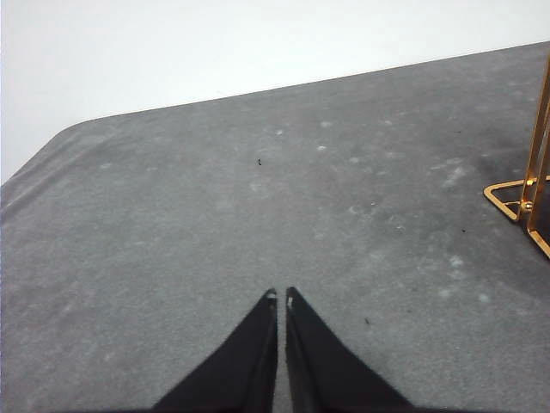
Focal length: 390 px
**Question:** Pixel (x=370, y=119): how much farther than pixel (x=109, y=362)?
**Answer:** around 27.5 cm

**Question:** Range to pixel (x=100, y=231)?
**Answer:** around 40.7 cm

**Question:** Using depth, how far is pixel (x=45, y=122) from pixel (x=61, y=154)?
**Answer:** around 13.9 cm

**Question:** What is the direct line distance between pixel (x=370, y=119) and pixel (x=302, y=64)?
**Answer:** around 22.1 cm

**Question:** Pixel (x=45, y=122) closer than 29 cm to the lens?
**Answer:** no

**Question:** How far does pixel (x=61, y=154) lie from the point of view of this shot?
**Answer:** around 63.4 cm

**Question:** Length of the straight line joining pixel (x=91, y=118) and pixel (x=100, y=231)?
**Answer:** around 40.2 cm

